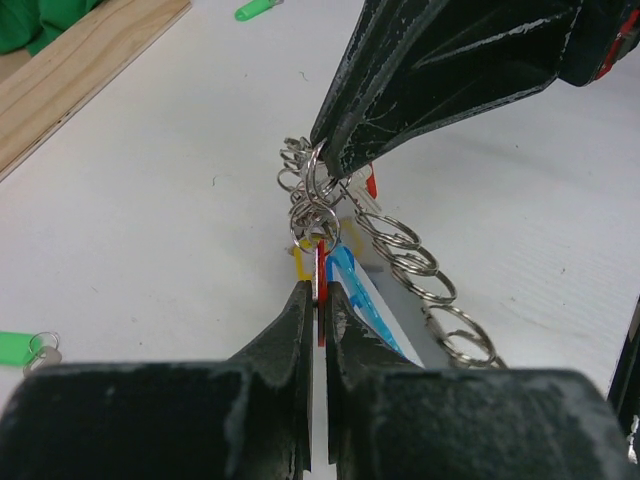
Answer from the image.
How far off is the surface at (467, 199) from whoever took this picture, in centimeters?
28.6
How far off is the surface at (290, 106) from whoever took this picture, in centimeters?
35.3
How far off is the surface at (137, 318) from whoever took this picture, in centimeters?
27.4
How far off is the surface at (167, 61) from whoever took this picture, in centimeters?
40.5
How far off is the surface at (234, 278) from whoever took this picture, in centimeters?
28.0
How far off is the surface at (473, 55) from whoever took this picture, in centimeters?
11.4
